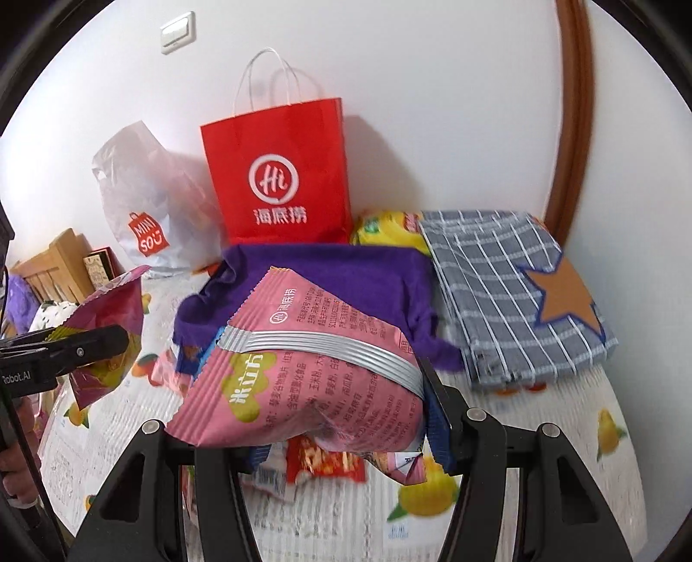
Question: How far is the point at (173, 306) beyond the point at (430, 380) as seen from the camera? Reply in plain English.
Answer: It's 30.5 centimetres farther away.

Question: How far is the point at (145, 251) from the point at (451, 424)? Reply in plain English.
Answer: Looks like 58.0 centimetres.

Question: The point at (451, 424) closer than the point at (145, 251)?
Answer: Yes.

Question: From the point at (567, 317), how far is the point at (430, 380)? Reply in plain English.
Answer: My estimate is 34.8 centimetres.

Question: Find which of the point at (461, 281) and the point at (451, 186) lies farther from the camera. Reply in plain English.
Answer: The point at (451, 186) sits farther back.

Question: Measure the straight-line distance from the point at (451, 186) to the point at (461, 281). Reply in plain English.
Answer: 25.8 centimetres

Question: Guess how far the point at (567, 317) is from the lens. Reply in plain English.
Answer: 29.2 centimetres.

